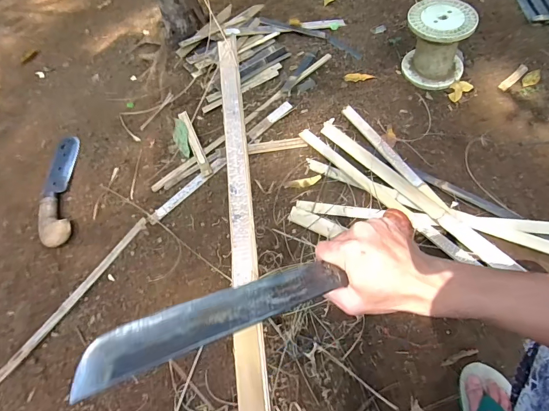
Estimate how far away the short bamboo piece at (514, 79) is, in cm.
120.4
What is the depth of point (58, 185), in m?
1.006
